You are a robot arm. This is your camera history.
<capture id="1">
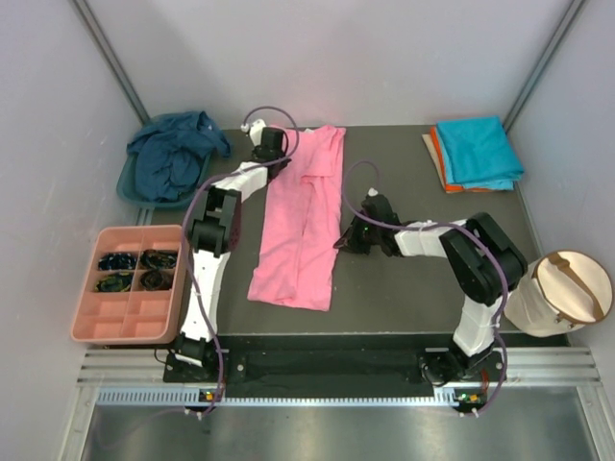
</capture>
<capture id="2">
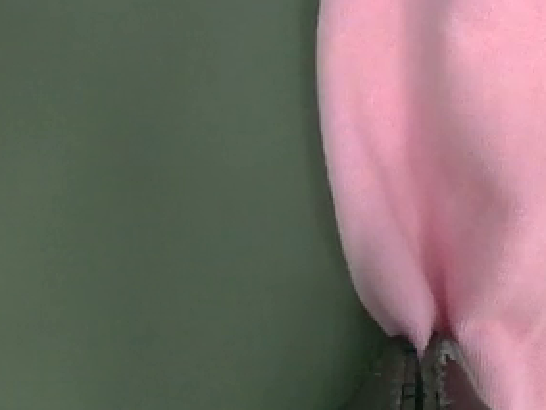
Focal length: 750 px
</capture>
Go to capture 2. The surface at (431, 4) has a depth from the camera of 14.6 centimetres.
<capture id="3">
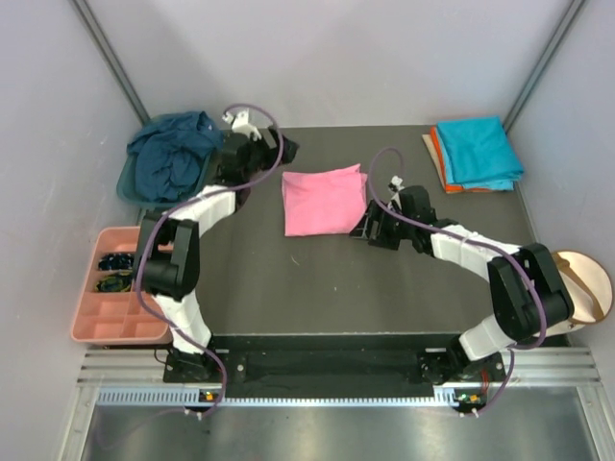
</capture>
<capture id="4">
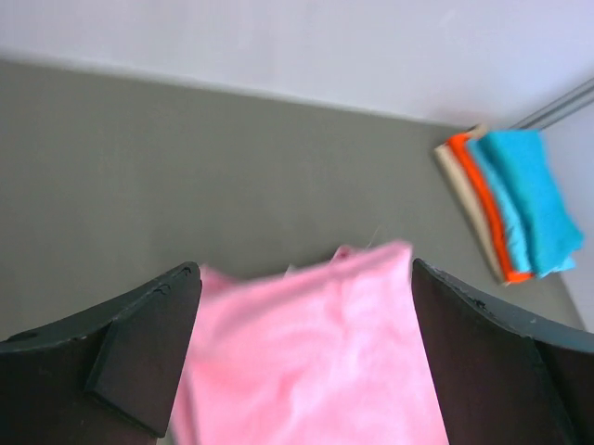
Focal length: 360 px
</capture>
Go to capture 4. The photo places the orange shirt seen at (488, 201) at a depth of 54.5 centimetres.
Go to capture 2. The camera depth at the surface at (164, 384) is 13.8 centimetres.
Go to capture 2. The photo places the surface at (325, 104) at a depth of 14.6 centimetres.
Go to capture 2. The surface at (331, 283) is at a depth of 14.4 centimetres.
